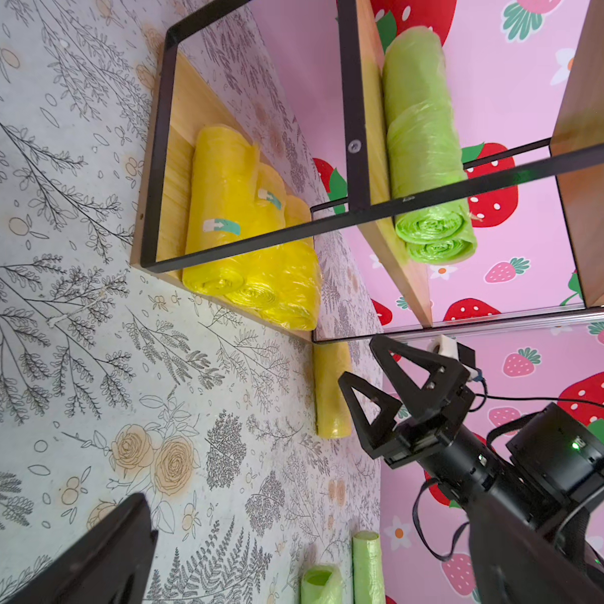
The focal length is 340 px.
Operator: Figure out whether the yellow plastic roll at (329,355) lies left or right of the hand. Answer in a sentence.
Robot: With respect to the fingers, the yellow plastic roll at (329,355) is located on the right.
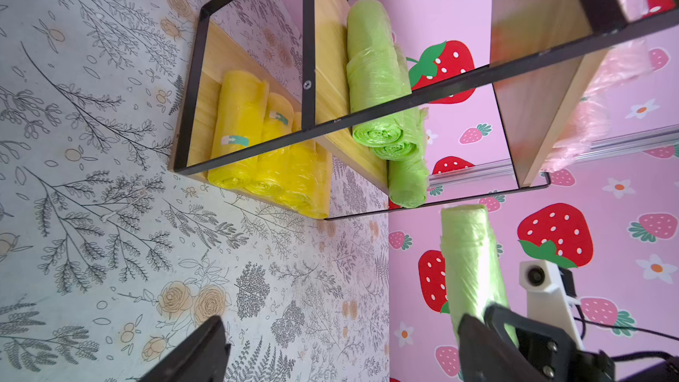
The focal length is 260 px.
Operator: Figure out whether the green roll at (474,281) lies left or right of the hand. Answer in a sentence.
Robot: With respect to the fingers, the green roll at (474,281) is located on the right.
